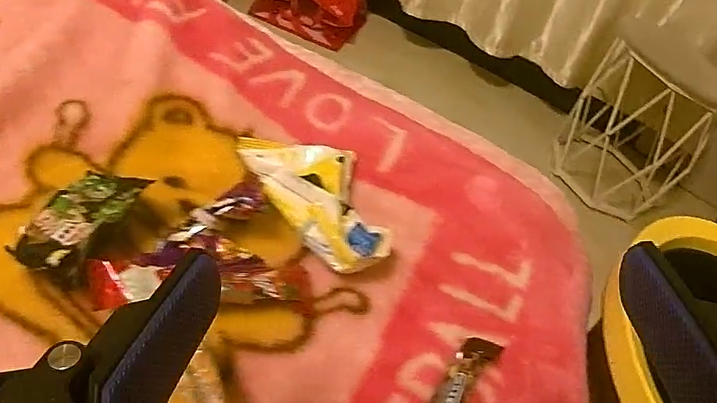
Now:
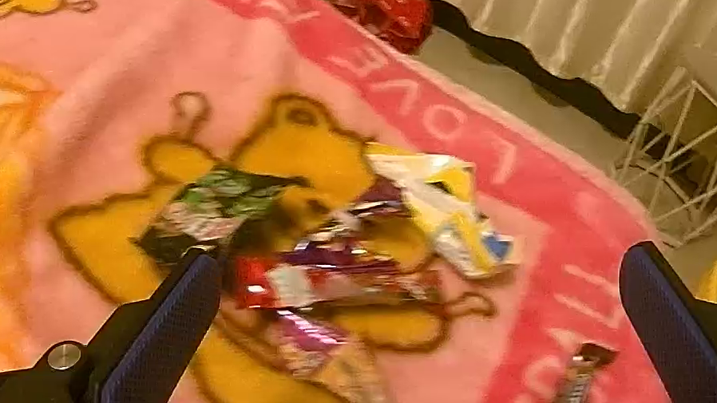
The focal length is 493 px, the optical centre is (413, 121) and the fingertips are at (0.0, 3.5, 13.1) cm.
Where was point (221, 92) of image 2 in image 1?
[102, 98]
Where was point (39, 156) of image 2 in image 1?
out of view
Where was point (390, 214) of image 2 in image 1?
[248, 210]
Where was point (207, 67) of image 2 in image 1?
[93, 74]
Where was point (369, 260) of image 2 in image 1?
[229, 258]
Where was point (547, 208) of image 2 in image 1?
[436, 195]
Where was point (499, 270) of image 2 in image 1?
[368, 264]
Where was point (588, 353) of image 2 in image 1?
[471, 348]
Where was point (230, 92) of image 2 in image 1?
[111, 97]
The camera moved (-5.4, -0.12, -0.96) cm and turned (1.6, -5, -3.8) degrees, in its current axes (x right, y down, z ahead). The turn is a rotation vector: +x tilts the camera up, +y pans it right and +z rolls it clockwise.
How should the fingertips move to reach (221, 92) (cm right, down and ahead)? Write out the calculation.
In image 1: (102, 98)
Lens distortion: too large to triangulate
Depth by eye ≈ 30.4 cm
Right of the camera ≈ -12.5 cm
Down from the camera ≈ -1.8 cm
Offset = (right, down, depth) - fingertips = (-12.5, -1.8, 30.4) - (0.0, 3.5, 13.1) = (-12.5, -5.3, 17.3) cm
Between the fingers? no
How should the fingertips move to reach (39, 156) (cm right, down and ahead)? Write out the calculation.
In image 1: out of view, so can't triangulate
Depth by eye ≈ 19.7 cm
Right of the camera ≈ -19.0 cm
Down from the camera ≈ 1.8 cm
Offset = (right, down, depth) - fingertips = (-19.0, 1.8, 19.7) - (0.0, 3.5, 13.1) = (-19.0, -1.7, 6.6) cm
Between the fingers? no
